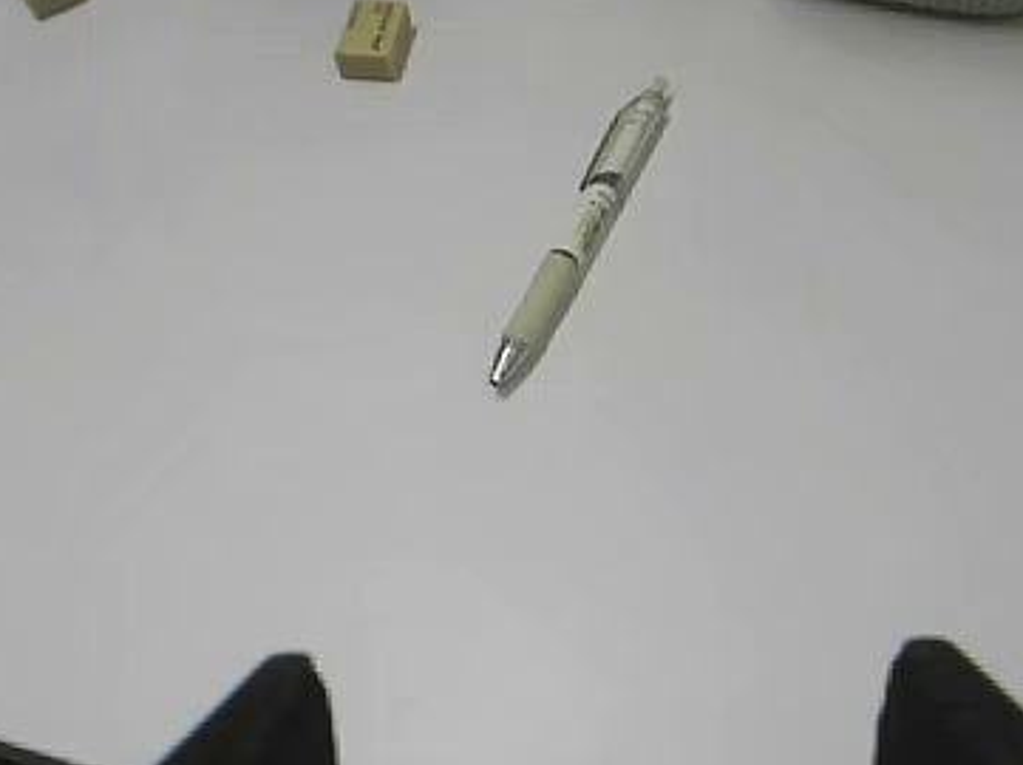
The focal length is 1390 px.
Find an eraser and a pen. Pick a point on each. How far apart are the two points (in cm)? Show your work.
Eraser: at (381, 32), depth ≈ 50.6 cm
Pen: at (633, 134), depth ≈ 47.3 cm
Gap in the image plane ≈ 10.1 cm
Depth gap = 50.6 - 47.3 = 3.3 cm
Distance = √(gap in the image plane² + depth gap²) = √(10.1² + 3.3²) = 10.6 cm
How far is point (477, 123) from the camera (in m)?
0.491
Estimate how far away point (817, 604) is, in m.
0.371
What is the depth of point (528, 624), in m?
0.373
